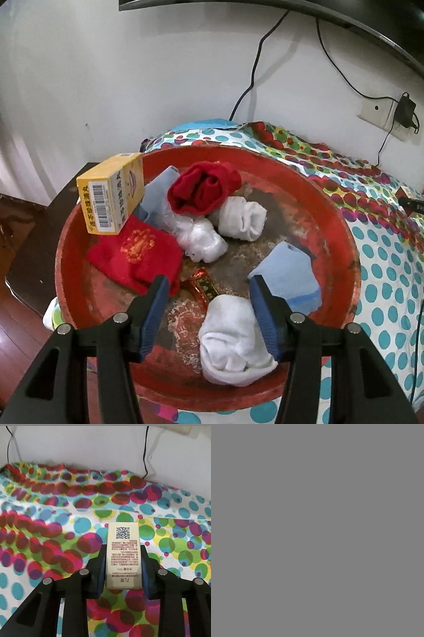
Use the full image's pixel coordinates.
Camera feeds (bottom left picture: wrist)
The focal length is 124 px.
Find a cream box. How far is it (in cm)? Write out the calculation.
Location: (123, 554)
Opposite edges: (106, 555), (141, 555)
Size in the image = 141 − 106 = 35 px
Physical size ≈ 3.0 cm
Distance = focal length × physical size ÷ size in the image = 124 × 3.0 ÷ 35 = 10.6 cm
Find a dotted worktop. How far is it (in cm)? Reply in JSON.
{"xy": [183, 541], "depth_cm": 17.0}
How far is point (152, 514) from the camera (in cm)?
19.5
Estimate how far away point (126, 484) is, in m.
0.231
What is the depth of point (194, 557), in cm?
15.4
